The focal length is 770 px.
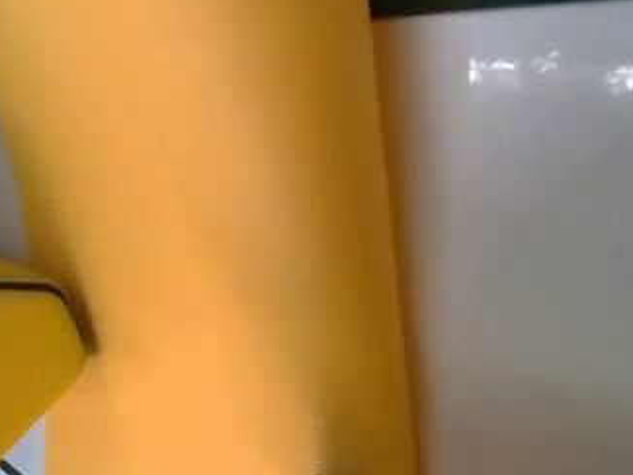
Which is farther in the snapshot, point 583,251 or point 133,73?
point 133,73

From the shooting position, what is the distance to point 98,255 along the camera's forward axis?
4.81 inches

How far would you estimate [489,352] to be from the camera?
0.074m

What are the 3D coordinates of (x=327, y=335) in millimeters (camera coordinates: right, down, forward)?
(1, 11, 86)

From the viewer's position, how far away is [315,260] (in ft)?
0.275

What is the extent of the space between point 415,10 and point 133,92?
0.045 metres

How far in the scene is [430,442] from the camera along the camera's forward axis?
82 millimetres

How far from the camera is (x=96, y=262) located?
0.406 ft

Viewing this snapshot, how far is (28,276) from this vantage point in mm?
137

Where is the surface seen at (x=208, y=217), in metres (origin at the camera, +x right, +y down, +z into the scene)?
(-0.014, -0.002, 0.096)

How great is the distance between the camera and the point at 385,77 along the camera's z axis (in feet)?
0.245

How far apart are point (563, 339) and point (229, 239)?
0.042 meters

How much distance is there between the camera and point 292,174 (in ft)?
0.269

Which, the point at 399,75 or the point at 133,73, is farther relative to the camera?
the point at 133,73

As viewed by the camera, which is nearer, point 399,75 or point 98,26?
point 399,75

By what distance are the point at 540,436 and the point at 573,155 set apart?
27mm

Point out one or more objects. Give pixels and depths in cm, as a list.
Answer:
- paper (200, 110): 9.1 cm

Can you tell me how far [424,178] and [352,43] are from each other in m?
0.015
